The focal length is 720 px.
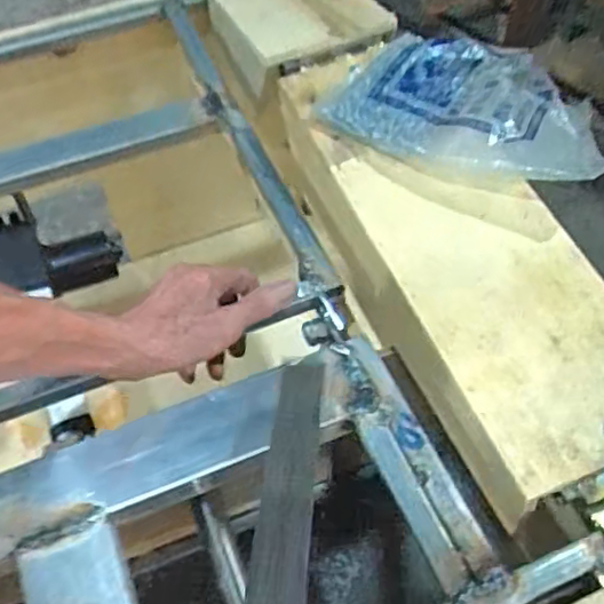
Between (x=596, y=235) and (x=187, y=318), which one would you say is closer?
(x=187, y=318)

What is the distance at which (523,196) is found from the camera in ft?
1.869

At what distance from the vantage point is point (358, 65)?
642 mm

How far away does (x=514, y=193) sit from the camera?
570 mm

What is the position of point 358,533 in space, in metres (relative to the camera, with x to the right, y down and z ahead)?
(0.071, 0.291, 0.896)

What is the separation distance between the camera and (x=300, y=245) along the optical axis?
1.978ft

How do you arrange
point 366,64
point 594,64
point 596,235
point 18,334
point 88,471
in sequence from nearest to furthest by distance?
point 18,334
point 88,471
point 366,64
point 596,235
point 594,64

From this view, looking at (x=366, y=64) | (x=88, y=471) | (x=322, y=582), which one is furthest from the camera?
(x=322, y=582)

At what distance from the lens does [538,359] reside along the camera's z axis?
1.630ft

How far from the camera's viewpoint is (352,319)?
0.646 meters

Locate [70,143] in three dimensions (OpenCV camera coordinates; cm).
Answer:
(-22.0, -15.1, 68.2)

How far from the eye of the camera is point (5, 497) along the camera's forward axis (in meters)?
0.486

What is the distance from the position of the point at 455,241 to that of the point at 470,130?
9.6 centimetres

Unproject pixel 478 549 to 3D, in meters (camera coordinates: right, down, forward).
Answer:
(0.112, 0.157, 0.451)

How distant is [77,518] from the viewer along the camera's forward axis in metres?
0.475

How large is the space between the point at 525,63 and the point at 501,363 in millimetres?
270

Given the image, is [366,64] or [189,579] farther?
[189,579]

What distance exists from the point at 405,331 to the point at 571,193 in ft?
2.182

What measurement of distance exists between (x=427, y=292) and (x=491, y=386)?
8.4 cm

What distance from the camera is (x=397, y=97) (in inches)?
23.84

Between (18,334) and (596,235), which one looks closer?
(18,334)

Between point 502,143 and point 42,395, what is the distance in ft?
1.310

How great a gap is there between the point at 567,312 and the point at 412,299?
11.1 centimetres
